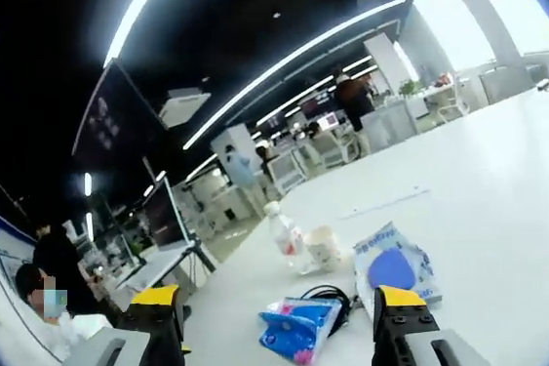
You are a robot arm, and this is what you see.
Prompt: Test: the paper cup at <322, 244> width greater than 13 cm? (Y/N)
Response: N

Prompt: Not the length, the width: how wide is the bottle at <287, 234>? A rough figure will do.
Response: 6 cm

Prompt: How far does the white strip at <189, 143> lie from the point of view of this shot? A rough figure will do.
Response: 516 cm

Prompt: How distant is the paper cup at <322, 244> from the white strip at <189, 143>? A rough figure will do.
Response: 556 cm

